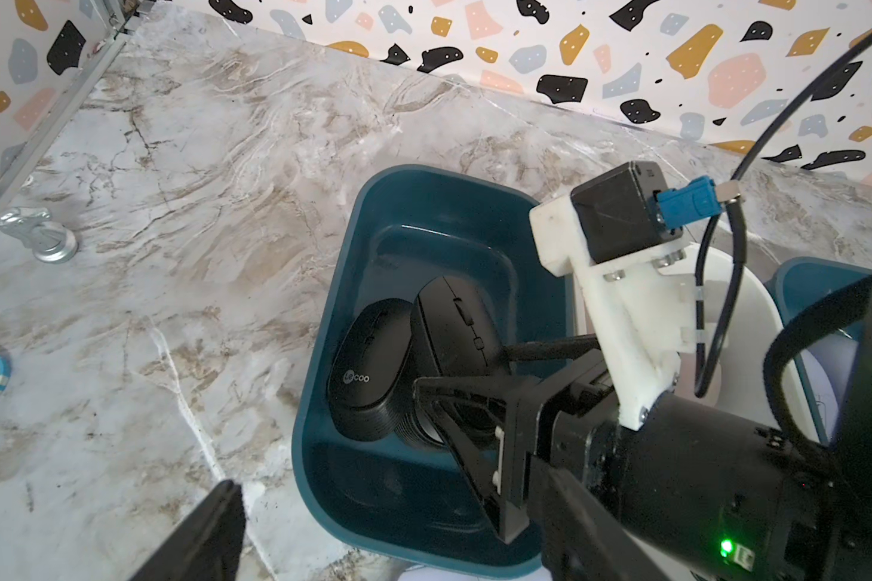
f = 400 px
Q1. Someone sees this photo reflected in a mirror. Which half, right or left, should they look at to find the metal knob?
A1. Right.

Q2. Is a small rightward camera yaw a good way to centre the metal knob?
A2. No.

